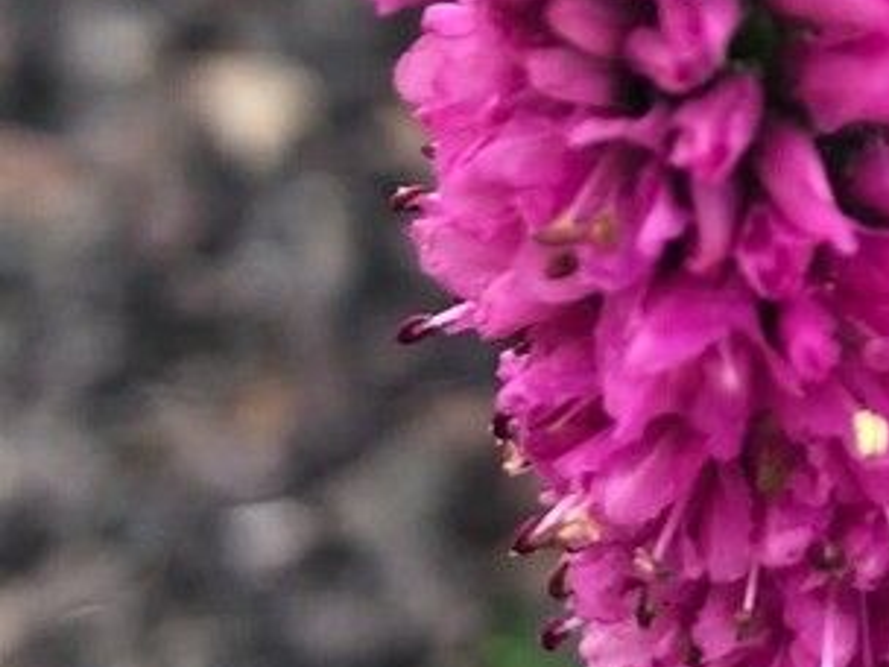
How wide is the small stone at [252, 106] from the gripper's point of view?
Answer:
1.8 cm
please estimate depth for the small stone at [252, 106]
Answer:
53.6 cm
